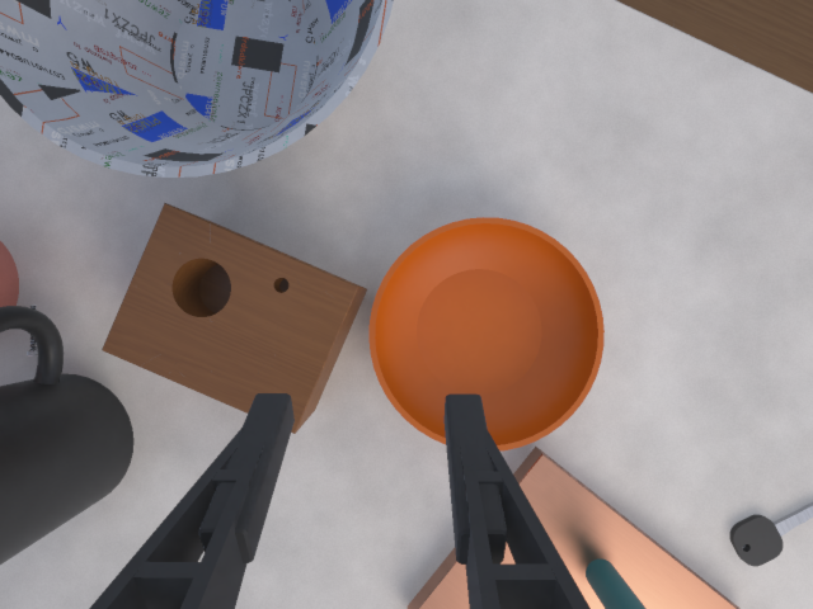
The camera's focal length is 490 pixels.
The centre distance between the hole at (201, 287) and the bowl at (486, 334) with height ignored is 12.5 cm.
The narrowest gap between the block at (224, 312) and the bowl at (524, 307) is 0.7 cm.
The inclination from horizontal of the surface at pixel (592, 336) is 78 deg.
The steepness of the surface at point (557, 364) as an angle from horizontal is 34 deg.
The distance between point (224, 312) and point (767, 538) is 28.9 cm.
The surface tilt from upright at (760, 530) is 90 deg.
